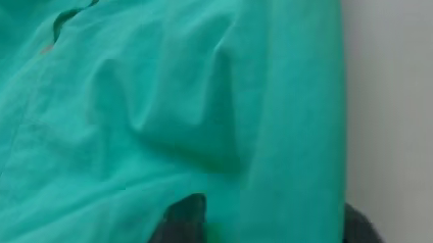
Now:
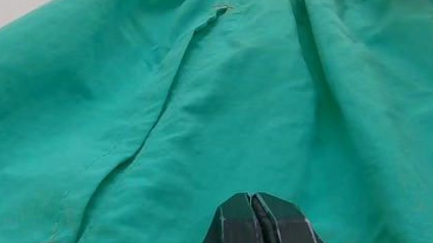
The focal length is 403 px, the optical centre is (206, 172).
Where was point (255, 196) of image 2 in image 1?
on the gripper
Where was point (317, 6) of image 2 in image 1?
out of view
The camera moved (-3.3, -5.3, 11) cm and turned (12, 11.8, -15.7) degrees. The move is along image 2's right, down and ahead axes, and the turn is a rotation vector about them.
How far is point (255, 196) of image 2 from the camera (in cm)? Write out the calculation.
Same point in image 1: it moves with the camera, so can't triangulate
Depth by eye ≈ 8.4 cm
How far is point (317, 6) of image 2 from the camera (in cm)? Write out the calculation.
Same point in image 1: out of view, so can't triangulate
Depth by eye ≈ 16.8 cm
